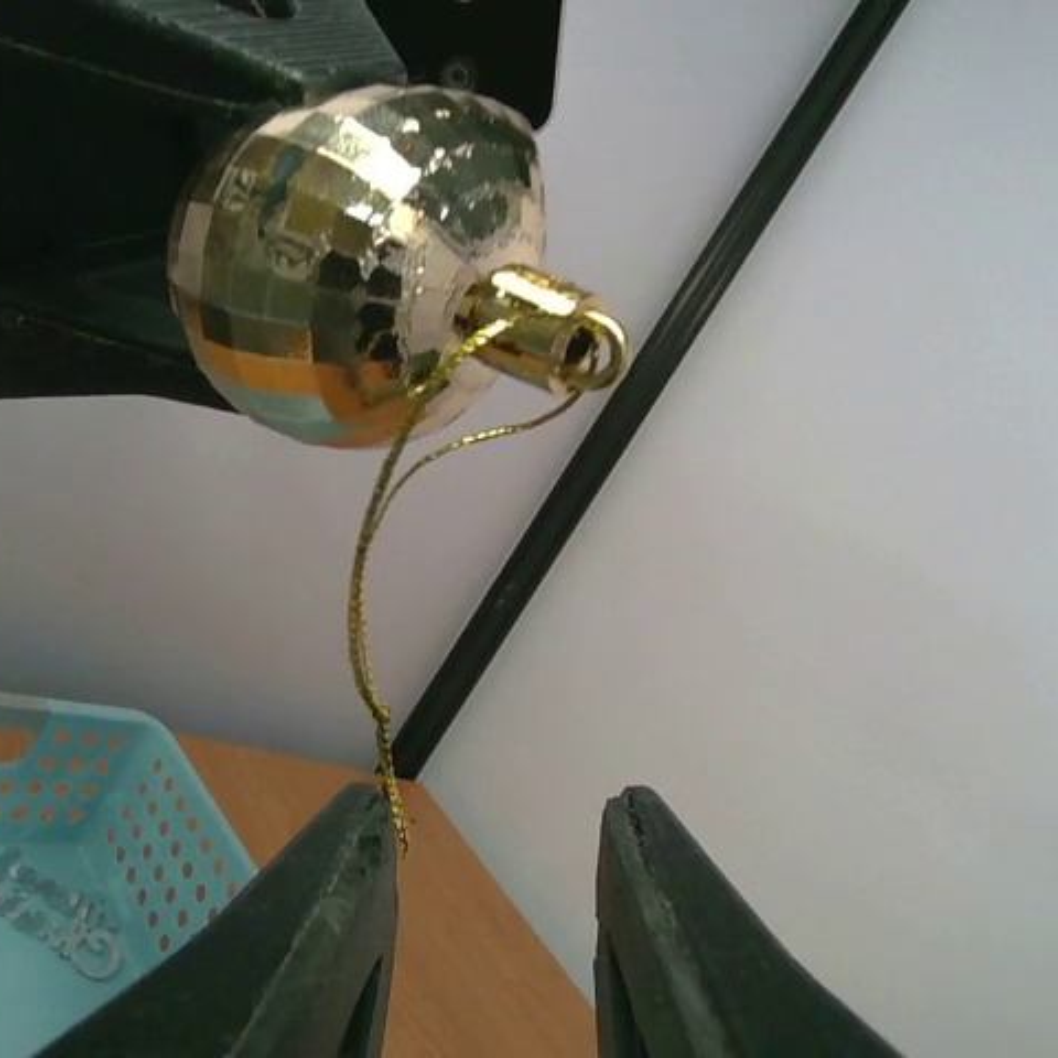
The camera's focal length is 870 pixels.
The shiny silver-gold ball — how wide is it in reality (m)?

0.038 m.

Looking at this photo, what's the depth of the shiny silver-gold ball (m)?

0.075 m.

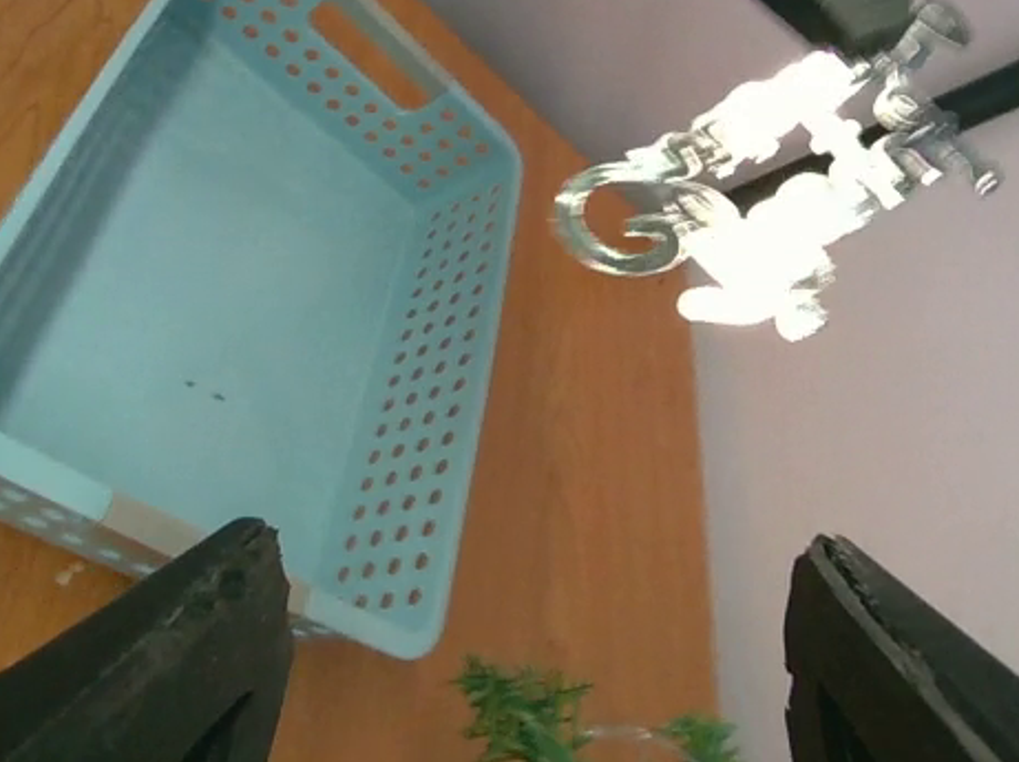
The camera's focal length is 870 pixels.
The basket — how wide is it in reality (m)?

0.211 m.

Looking at this photo, what's the depth of the basket (m)?

0.413 m.

